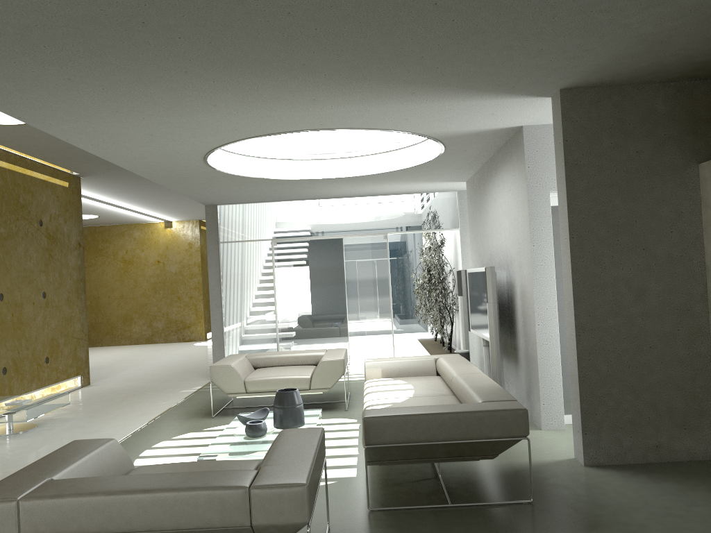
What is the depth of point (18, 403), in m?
6.535
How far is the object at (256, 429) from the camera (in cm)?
496.8
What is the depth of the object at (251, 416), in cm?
535.4
